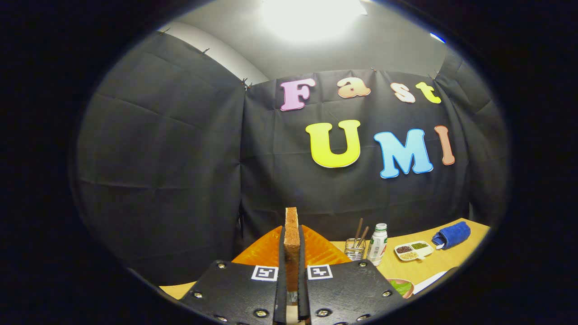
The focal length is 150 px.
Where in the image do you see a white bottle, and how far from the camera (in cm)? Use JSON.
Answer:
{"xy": [378, 245], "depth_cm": 35.2}

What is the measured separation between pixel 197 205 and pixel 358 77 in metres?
1.380

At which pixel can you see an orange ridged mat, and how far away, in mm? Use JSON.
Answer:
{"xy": [315, 251], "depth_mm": 91}

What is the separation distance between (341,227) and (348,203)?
158mm

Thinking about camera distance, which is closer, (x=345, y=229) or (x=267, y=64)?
(x=345, y=229)

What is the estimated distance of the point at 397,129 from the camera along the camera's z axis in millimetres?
681

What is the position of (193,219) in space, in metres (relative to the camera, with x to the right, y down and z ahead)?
(-0.491, 0.288, 0.572)

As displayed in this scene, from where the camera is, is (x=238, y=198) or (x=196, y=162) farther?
(x=238, y=198)

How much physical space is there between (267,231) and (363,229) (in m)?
0.574

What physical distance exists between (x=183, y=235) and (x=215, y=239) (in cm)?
21.6

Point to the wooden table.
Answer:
(429, 266)

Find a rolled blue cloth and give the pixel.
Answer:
[451, 234]

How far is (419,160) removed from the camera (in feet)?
2.020

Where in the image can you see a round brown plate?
(408,288)

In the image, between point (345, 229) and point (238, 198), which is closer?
point (345, 229)

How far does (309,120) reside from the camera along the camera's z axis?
2.858 ft

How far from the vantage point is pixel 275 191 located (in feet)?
2.801

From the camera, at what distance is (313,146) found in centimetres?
83.0

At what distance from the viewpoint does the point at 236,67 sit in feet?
3.860

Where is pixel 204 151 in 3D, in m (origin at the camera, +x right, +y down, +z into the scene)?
(-0.472, -0.104, 0.688)

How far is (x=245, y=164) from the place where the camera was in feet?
3.084

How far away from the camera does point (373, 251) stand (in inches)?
14.09
